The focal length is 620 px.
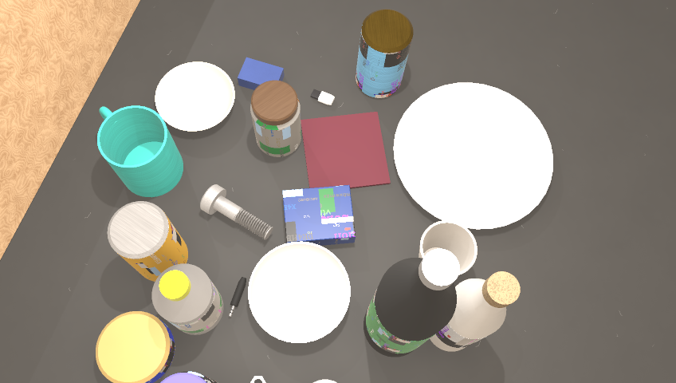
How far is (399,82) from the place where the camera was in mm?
862

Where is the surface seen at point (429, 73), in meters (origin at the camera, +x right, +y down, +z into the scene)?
(0.133, -0.171, 0.896)

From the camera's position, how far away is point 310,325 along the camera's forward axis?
754 millimetres

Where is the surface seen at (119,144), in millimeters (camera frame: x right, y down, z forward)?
(-282, -60, 796)

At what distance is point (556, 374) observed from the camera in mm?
751

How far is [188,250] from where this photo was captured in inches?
31.06

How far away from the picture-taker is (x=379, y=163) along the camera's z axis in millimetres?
838

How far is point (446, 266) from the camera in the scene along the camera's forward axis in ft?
1.588

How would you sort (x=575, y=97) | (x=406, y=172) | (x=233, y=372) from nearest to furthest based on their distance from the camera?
(x=233, y=372) → (x=406, y=172) → (x=575, y=97)

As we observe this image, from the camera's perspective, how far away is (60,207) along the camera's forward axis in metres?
0.803

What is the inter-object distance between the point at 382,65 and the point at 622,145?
14.30 inches

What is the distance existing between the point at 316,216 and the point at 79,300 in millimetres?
310

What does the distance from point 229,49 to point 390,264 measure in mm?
391

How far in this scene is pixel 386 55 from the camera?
773mm

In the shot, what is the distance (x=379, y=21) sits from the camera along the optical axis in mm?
778

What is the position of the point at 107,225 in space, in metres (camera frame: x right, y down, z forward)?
(-0.298, 0.044, 0.796)

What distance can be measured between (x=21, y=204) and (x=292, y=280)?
59.5cm

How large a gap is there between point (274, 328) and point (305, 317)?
0.138ft

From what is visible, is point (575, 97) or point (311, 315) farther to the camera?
point (575, 97)

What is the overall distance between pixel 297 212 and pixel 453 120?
0.858 ft

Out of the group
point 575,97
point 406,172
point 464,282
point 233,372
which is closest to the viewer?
point 464,282

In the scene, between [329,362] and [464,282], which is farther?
[329,362]

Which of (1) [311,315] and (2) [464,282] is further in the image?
(1) [311,315]
